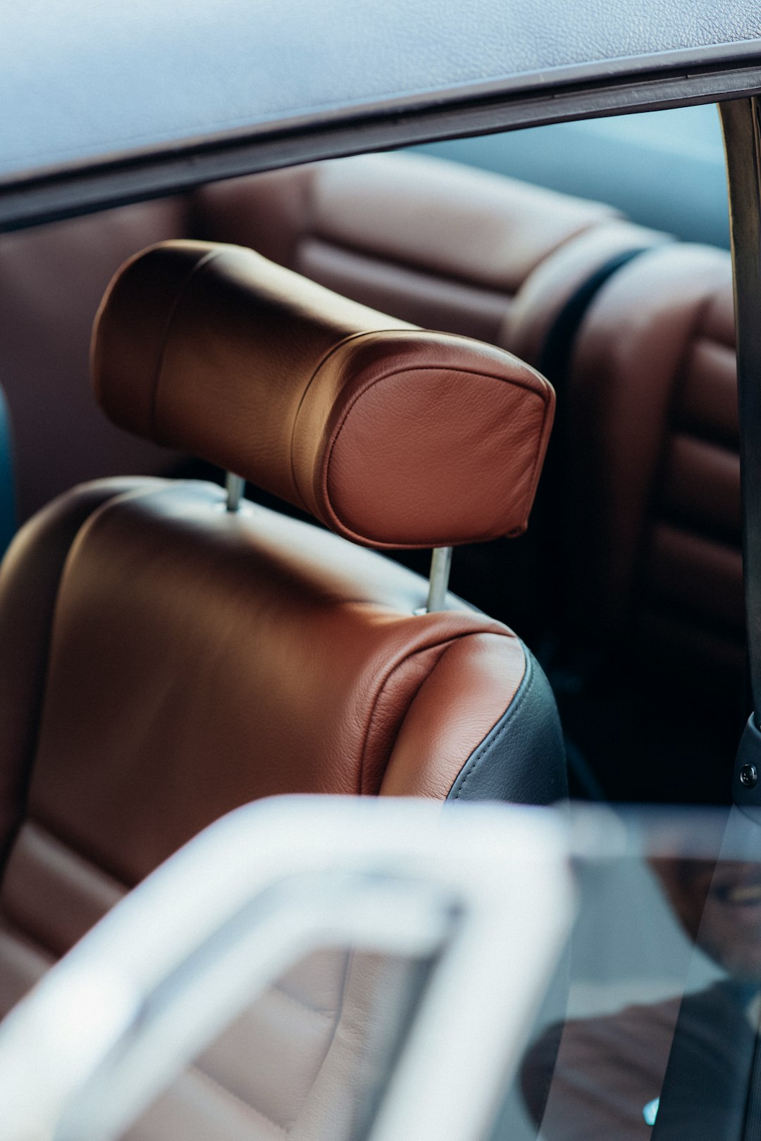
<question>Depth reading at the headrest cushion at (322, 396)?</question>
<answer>98.6 centimetres</answer>
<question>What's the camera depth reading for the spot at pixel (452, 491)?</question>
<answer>100.0 centimetres</answer>
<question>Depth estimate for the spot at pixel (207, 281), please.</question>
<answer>107.8 centimetres</answer>
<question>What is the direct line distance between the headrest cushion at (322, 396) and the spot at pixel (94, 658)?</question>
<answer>24.4 centimetres</answer>
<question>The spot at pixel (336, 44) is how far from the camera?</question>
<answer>77.1 centimetres</answer>
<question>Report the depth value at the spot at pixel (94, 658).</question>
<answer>114.2 centimetres</answer>
